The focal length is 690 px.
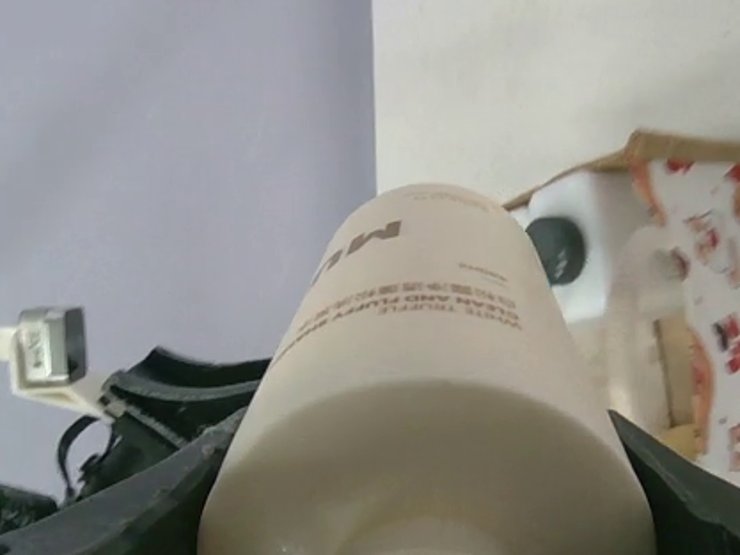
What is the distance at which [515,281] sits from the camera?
133mm

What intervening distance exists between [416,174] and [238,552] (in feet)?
2.285

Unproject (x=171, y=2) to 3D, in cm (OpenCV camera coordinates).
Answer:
(-21.3, -29.6, 79.5)

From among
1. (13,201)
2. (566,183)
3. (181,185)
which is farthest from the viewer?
(181,185)

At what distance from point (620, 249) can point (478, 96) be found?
1.197 ft

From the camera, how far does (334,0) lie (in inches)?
34.95

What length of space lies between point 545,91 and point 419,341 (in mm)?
536

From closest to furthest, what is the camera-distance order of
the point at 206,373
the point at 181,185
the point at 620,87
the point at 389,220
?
the point at 389,220 → the point at 206,373 → the point at 620,87 → the point at 181,185

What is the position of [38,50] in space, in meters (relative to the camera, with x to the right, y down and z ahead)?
(-0.327, -0.223, 0.736)

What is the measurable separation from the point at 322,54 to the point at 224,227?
0.815 ft

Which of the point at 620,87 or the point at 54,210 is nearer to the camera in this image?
the point at 620,87

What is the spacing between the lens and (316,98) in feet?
2.910

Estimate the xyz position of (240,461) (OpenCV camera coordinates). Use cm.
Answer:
(-1.7, 2.4, 9.1)

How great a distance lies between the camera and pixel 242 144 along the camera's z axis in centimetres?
84.7

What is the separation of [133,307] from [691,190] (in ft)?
2.070

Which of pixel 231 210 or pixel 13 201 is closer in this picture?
pixel 13 201

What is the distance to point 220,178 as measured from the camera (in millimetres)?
838

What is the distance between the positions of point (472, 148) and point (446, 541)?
0.622 meters

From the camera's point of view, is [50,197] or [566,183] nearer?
[566,183]

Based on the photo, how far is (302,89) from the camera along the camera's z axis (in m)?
0.878

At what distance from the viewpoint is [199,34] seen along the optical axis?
0.812m

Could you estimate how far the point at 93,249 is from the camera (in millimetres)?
776

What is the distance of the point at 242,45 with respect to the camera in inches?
32.94
